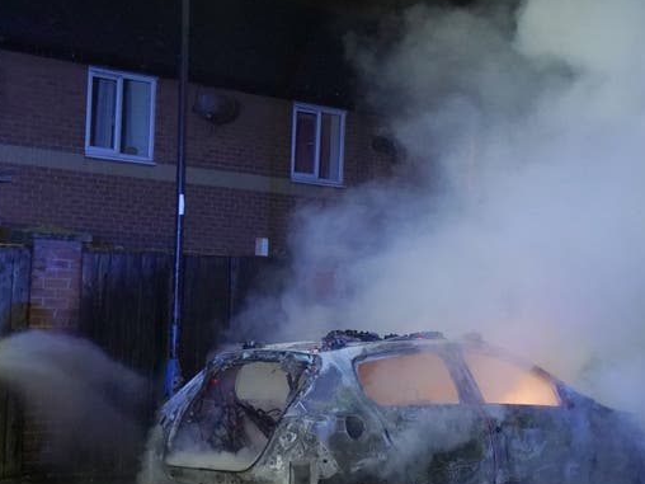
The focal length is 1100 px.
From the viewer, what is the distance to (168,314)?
10696mm

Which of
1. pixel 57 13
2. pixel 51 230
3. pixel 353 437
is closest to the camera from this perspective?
pixel 353 437

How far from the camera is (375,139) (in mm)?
19047

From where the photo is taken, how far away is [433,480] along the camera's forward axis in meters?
6.88

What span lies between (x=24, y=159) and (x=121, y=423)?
642 centimetres

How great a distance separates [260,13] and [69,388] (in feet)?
37.8

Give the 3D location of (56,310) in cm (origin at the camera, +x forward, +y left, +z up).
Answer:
(993, 234, -61)

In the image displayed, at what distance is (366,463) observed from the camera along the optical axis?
22.0ft

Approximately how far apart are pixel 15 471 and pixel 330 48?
11.8 metres

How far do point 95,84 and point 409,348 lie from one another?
1038cm

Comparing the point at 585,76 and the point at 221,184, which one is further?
the point at 221,184

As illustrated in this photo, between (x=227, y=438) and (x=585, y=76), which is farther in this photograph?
(x=585, y=76)

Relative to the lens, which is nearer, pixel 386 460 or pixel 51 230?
pixel 386 460

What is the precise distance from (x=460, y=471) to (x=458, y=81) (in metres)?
6.21

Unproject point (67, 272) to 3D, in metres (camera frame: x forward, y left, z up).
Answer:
(9.96, 2.25, -0.27)

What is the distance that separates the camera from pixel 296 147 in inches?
739

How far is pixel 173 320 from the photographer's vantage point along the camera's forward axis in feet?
33.9

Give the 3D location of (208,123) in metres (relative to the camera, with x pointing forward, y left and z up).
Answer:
(17.46, 1.77, 1.85)

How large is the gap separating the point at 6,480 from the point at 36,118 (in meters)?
7.40

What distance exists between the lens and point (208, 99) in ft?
55.7

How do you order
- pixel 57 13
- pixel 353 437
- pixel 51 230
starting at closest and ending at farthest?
pixel 353 437 < pixel 51 230 < pixel 57 13

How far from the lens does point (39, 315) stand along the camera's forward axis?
985 centimetres

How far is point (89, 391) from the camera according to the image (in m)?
10.2
